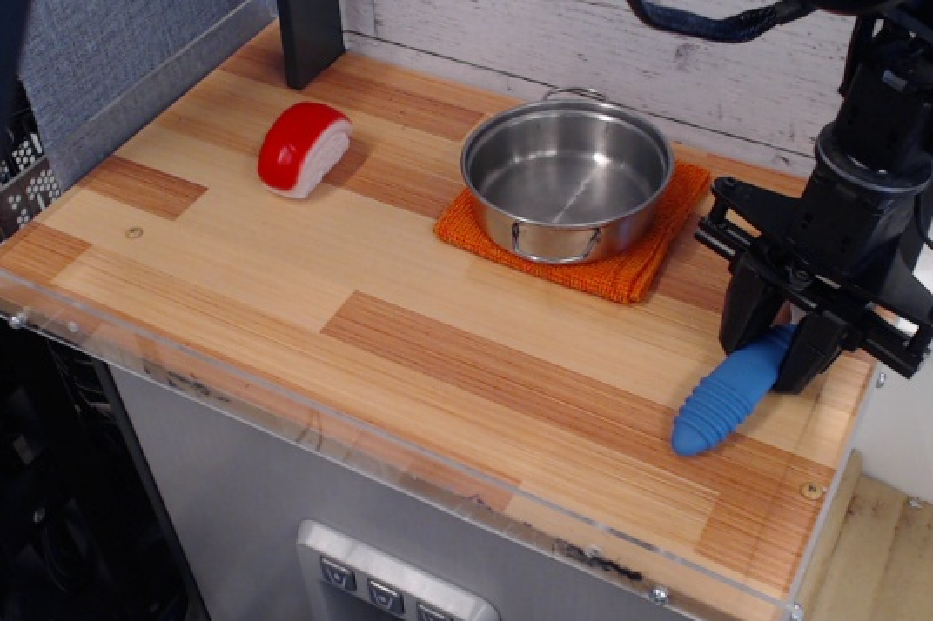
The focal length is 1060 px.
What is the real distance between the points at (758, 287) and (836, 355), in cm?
3.9
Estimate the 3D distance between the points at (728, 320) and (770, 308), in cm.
2.1
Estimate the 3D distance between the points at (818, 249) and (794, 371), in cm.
5.7
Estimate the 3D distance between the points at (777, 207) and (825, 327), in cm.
5.2
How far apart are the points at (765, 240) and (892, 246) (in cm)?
4.8
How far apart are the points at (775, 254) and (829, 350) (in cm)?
4.3
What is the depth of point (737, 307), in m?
0.43
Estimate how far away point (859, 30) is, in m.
0.35
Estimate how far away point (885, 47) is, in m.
0.36
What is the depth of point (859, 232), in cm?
37.9
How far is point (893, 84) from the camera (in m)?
0.35
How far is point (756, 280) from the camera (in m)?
0.42
